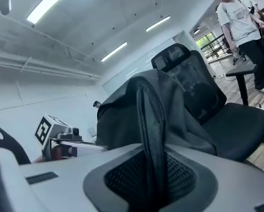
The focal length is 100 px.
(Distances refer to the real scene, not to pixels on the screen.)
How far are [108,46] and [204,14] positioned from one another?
14.195 feet

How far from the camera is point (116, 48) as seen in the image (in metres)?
3.628

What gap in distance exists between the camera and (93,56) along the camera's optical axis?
425.9 centimetres

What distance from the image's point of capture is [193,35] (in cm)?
402.0

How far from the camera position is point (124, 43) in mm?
3611

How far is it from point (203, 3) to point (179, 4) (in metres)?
1.283

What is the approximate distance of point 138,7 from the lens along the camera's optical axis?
305.5 cm

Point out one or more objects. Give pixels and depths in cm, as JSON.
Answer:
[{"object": "white ceiling", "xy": [109, 8], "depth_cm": 254.3}]

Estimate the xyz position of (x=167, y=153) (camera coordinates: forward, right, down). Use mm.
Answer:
(86, 30, 43)

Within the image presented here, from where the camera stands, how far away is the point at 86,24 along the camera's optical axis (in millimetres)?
2708

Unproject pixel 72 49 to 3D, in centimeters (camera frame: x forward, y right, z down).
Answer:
(321.2, -209.9, -182.9)

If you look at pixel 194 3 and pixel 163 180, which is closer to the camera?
pixel 163 180

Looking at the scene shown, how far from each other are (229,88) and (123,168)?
251.6 cm

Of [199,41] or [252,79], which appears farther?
[199,41]

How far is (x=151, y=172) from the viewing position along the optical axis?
0.324 feet

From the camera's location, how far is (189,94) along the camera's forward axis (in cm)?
78.0

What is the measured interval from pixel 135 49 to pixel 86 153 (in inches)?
203.96

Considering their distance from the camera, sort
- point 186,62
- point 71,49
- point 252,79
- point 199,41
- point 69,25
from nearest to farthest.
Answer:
point 186,62 → point 252,79 → point 69,25 → point 71,49 → point 199,41
